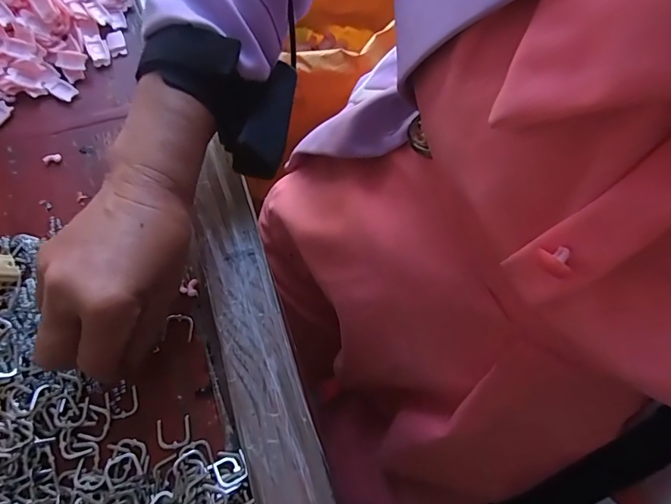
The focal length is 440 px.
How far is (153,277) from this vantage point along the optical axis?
0.665 feet

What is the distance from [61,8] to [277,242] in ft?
0.83

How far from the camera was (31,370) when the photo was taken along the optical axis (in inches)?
9.56

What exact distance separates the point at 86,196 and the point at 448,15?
254 millimetres

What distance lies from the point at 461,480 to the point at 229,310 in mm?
238

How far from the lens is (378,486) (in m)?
0.39

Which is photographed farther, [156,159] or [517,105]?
[156,159]

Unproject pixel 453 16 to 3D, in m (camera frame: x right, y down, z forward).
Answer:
(0.042, -0.086, 0.164)

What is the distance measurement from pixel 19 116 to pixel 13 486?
252 mm

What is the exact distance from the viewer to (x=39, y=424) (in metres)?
0.24

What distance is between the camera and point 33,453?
0.23 meters

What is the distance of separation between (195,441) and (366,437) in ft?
0.64

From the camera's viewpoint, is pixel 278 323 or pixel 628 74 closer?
pixel 628 74

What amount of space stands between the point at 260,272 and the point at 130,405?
0.11 metres

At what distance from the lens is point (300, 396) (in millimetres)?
246

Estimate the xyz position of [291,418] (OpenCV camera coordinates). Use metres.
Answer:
(-0.025, 0.093, 0.243)

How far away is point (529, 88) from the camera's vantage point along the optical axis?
0.15 m

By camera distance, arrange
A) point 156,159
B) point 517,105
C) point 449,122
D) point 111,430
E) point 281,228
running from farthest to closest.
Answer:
point 281,228
point 111,430
point 156,159
point 449,122
point 517,105

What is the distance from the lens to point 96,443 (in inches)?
9.43

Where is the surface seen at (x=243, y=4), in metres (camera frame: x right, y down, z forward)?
(-0.051, -0.135, 0.235)

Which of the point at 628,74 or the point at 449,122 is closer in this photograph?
the point at 628,74

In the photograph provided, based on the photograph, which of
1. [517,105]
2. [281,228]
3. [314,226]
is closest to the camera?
[517,105]

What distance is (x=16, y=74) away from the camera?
303mm
